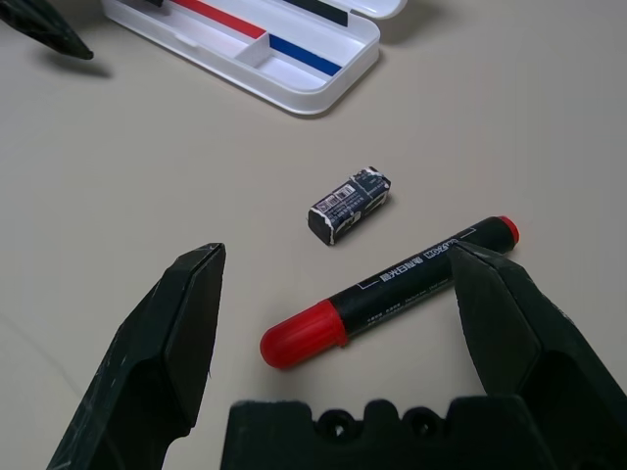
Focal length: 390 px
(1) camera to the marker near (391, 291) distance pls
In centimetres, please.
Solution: I'd estimate 15.3 cm.
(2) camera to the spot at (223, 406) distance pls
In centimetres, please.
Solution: I'd estimate 14.5 cm.
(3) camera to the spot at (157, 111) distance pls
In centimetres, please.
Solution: I'd estimate 22.4 cm.
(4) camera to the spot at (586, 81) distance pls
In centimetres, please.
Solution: I'd estimate 24.0 cm.
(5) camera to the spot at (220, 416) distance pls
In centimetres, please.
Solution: I'd estimate 14.3 cm.
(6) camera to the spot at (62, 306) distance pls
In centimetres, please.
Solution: I'd estimate 16.5 cm.
